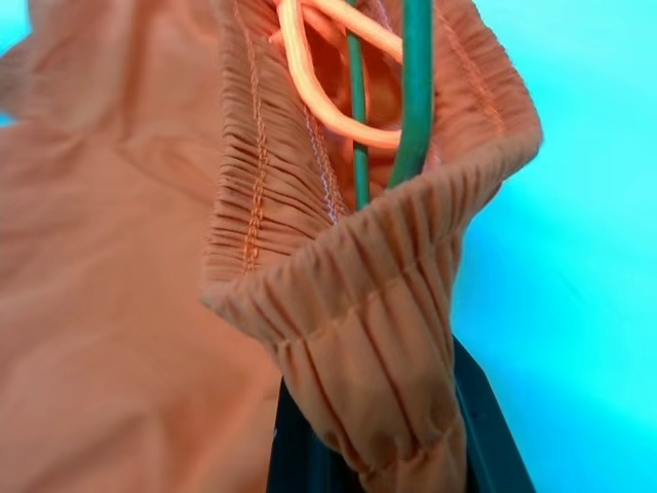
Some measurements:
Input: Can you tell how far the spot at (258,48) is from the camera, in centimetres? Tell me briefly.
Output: The camera sees the spot at (258,48) at a depth of 10.6 centimetres.
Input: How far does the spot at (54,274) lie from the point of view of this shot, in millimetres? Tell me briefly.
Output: Along the camera's viewing axis, the spot at (54,274) is 185 millimetres out.
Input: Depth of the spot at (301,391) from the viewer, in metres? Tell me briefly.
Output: From where the picture was taken, the spot at (301,391) is about 0.057 metres away.
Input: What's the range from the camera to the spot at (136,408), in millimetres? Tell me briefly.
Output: The camera sees the spot at (136,408) at a depth of 147 millimetres.
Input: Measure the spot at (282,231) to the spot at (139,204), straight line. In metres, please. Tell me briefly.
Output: The spot at (139,204) lies at a distance from the spot at (282,231) of about 0.149 metres.
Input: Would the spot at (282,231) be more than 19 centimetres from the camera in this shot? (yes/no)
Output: No
